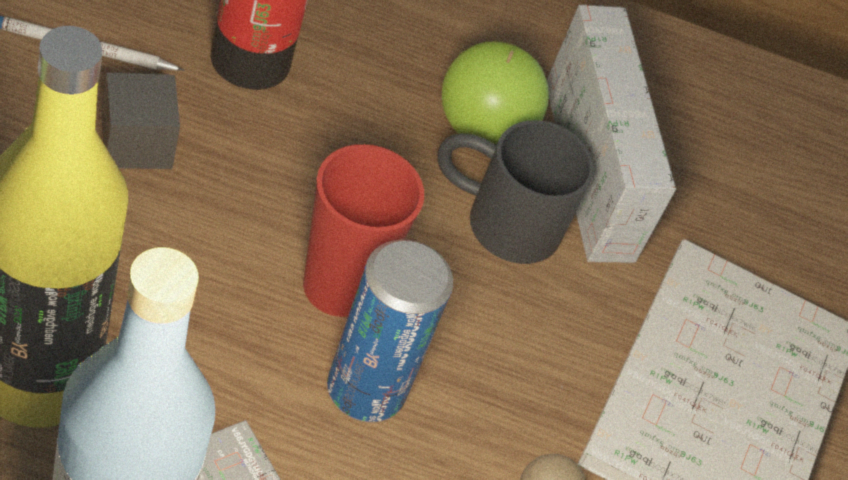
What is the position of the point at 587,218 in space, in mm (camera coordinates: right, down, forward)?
(116, -15, 1235)

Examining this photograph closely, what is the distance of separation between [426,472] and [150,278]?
37.1 centimetres

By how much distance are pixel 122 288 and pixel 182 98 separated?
0.172m

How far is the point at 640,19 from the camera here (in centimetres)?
139.7

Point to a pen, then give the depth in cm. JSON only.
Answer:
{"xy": [107, 48], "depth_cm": 123.9}

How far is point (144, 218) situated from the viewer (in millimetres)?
1168

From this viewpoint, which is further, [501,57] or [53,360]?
[501,57]

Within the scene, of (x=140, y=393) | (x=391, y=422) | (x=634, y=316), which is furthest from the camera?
(x=634, y=316)

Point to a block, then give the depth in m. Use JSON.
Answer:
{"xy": [141, 120], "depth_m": 1.158}

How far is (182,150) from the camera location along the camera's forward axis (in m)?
1.210

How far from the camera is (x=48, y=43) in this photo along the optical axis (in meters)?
0.844

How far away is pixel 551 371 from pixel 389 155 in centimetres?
19.0

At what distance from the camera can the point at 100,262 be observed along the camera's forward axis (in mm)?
942

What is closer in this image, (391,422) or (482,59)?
(391,422)

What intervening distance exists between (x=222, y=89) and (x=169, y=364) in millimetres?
469

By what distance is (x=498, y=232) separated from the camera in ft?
3.939

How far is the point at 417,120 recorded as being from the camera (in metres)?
1.277

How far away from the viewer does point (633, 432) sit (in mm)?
1135

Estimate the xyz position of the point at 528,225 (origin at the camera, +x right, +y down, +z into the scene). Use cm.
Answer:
(7.1, -1.0, 118.4)
